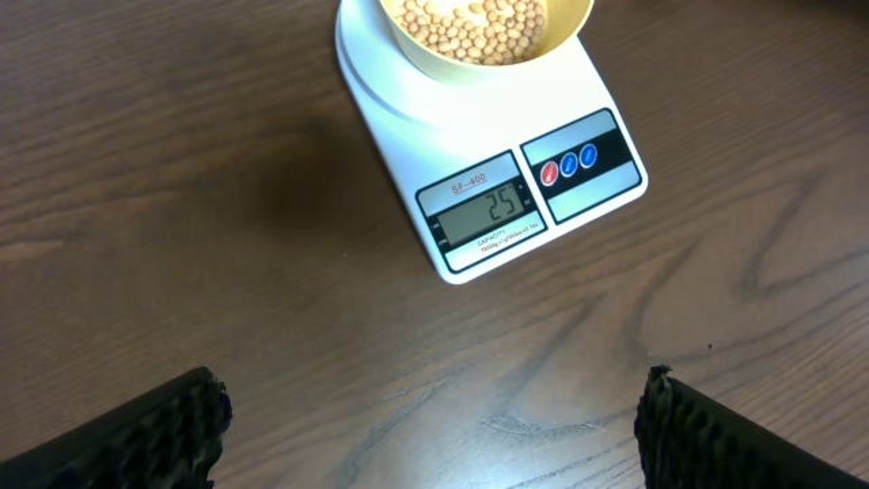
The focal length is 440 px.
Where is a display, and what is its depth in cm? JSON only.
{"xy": [486, 211], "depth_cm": 27.1}
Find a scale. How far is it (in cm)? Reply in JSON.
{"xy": [508, 150], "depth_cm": 27.5}
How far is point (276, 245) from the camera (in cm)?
27.6
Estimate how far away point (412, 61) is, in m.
0.250
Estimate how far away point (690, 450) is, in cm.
8.1
